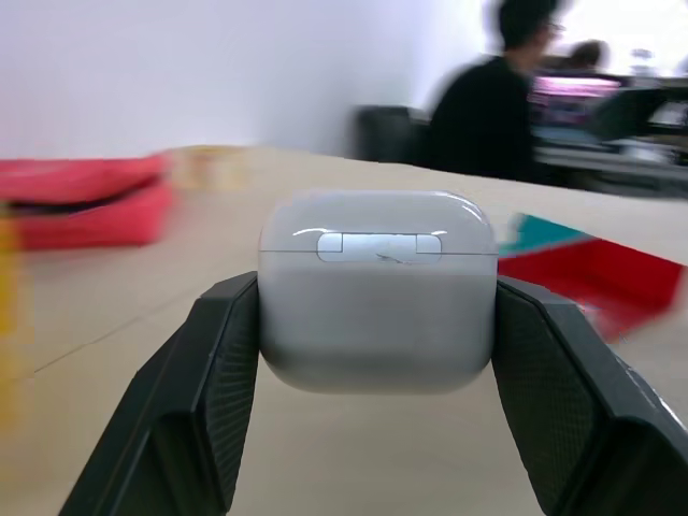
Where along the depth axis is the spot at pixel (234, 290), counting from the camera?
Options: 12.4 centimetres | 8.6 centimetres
8.6 centimetres
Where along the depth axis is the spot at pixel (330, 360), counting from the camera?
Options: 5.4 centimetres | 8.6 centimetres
8.6 centimetres
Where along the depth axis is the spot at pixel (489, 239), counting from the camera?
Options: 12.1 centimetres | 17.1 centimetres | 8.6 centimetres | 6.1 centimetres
8.6 centimetres
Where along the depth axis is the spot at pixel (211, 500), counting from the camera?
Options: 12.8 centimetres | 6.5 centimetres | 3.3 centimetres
6.5 centimetres
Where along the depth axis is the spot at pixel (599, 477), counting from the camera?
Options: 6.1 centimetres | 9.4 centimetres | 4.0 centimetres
6.1 centimetres
